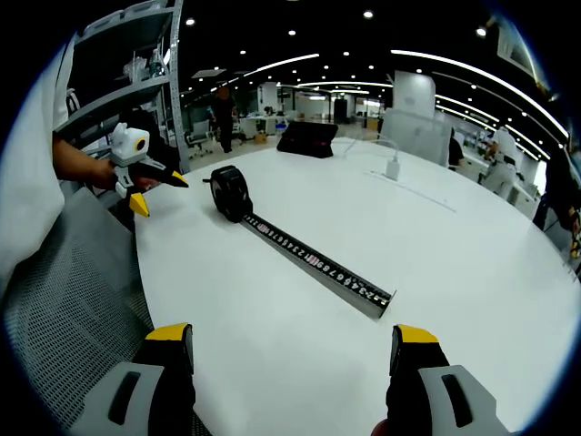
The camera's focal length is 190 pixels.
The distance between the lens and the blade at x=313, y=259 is 22 cm.
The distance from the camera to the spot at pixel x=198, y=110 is 451 cm.
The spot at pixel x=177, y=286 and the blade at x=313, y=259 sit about 17 cm from each other.
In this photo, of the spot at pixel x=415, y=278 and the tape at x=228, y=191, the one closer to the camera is the spot at pixel x=415, y=278.
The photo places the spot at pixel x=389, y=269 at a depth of 20 cm.
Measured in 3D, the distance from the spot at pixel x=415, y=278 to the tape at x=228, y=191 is 29 cm.
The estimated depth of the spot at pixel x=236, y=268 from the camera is 22 cm.
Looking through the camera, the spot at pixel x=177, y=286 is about 20 cm away.
